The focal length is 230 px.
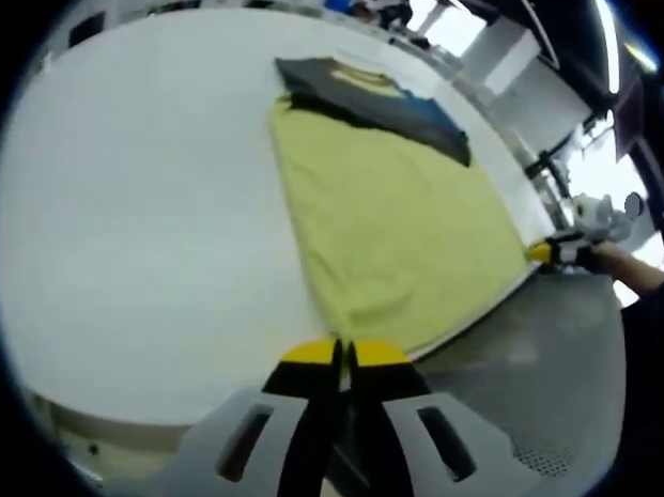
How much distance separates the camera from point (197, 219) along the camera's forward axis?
0.406ft

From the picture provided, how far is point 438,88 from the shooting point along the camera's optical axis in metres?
0.591

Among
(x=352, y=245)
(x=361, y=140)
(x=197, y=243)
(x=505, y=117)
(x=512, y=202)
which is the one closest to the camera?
(x=197, y=243)

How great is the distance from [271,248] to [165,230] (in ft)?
0.232

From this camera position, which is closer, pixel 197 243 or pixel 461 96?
pixel 197 243

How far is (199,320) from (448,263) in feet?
0.655

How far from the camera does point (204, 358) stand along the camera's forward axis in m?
0.095

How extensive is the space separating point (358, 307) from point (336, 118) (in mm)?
198

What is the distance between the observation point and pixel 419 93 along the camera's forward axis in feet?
1.415

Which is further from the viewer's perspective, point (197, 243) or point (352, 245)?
point (352, 245)

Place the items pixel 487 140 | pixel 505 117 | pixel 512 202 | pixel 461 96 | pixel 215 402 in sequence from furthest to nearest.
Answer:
pixel 505 117
pixel 461 96
pixel 487 140
pixel 512 202
pixel 215 402

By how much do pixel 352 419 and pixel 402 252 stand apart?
0.125 metres

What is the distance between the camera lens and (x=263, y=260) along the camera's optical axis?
0.131 m

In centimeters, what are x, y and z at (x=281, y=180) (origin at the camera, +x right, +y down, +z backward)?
(-3.7, -5.0, -16.0)

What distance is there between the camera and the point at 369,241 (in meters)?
0.163

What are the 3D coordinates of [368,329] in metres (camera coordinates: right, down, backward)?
(0.023, 0.051, -0.136)

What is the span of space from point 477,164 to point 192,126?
45.3 cm

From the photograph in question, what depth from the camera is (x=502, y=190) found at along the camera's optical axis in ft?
1.179

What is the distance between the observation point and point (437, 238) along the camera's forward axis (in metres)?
0.197

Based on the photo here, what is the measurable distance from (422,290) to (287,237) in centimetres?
10.8

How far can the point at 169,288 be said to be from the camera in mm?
102

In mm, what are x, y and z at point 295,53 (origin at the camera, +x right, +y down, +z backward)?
(-71, -351, -295)

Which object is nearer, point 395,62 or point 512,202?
point 512,202
